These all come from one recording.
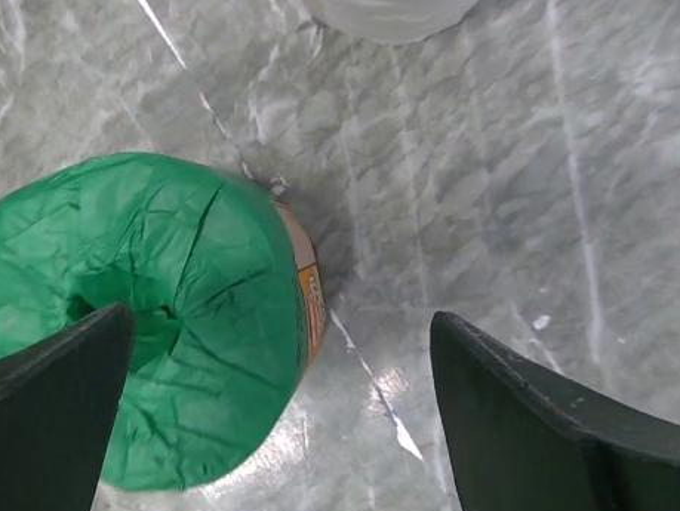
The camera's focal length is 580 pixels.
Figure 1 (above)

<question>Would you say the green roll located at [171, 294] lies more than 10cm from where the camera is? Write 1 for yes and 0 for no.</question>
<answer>1</answer>
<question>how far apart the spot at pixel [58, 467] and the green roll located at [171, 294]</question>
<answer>Roughly 8.0cm.</answer>
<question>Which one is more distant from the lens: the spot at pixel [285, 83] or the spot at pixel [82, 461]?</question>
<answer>The spot at pixel [285, 83].</answer>
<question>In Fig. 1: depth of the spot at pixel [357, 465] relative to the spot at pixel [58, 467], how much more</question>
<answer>Roughly 19.2cm.</answer>
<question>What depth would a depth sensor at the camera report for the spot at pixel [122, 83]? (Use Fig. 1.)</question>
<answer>Roughly 28.4cm.</answer>
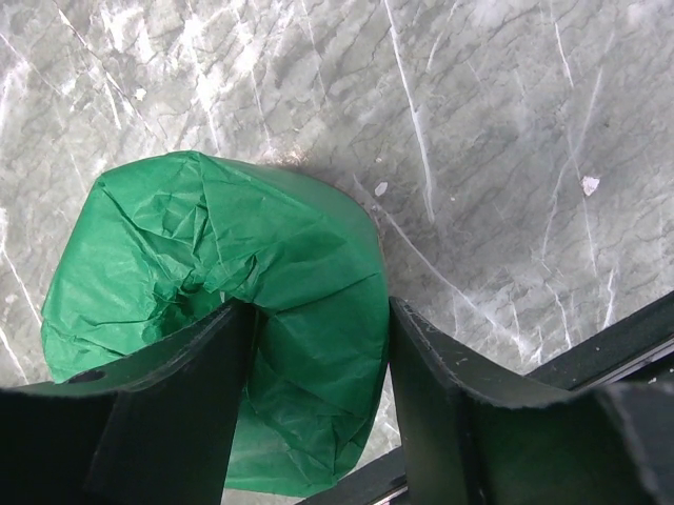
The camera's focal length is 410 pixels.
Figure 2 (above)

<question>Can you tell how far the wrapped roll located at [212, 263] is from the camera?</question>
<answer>Roughly 11.8cm.</answer>
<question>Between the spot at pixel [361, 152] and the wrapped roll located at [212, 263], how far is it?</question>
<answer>Roughly 12.6cm.</answer>
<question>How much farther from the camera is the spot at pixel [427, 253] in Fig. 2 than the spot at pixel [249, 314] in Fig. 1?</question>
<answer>4.9cm.</answer>
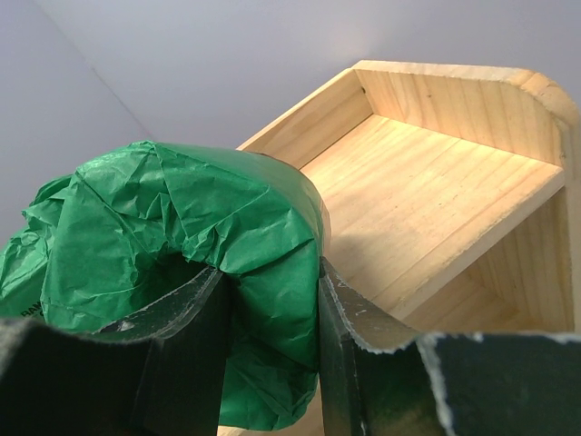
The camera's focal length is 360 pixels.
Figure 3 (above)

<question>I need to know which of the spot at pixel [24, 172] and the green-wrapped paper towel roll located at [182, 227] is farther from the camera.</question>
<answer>The spot at pixel [24, 172].</answer>
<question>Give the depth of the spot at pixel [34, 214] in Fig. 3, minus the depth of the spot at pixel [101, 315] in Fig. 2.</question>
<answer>5.7cm.</answer>
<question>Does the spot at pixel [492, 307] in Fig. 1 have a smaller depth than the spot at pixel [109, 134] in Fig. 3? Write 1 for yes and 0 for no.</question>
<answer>1</answer>
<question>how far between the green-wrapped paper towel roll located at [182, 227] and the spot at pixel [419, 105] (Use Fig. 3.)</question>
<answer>Roughly 23.9cm.</answer>
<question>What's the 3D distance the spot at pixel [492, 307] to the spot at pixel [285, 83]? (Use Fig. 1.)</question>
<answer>Roughly 14.8cm.</answer>
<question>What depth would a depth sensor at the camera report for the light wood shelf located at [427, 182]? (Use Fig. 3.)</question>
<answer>Roughly 25.1cm.</answer>
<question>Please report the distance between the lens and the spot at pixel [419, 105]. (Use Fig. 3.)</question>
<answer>Roughly 28.5cm.</answer>
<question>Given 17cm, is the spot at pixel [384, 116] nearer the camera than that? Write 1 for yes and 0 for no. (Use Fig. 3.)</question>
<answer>0</answer>
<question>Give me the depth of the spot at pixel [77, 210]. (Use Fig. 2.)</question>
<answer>Roughly 24.4cm.</answer>
